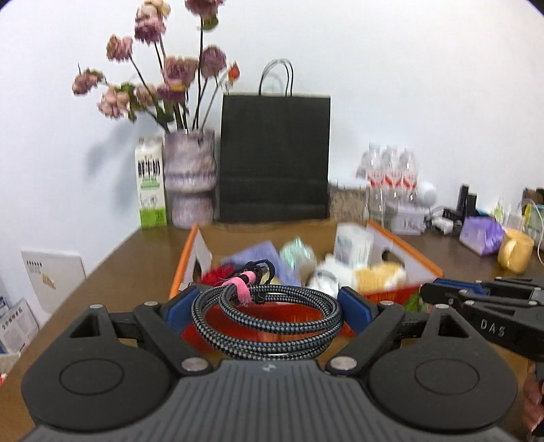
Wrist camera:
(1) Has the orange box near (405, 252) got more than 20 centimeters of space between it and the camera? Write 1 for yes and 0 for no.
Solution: 1
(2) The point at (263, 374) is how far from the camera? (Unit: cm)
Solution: 5.5 centimeters
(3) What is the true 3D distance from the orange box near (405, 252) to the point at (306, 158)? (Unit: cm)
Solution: 31.8 centimeters
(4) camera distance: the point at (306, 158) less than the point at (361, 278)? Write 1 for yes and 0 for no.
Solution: 0
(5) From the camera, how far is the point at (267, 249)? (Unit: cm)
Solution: 42.5 centimeters
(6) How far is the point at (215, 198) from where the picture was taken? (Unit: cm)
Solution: 64.7 centimeters
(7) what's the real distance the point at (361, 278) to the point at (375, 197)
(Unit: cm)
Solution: 37.9 centimeters
